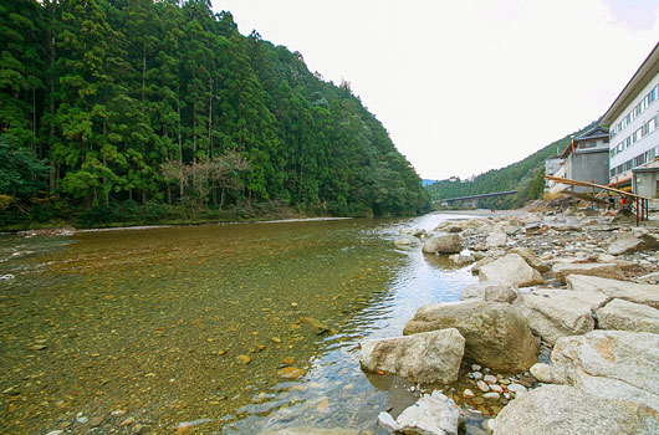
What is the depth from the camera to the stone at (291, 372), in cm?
293.4
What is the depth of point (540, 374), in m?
2.662
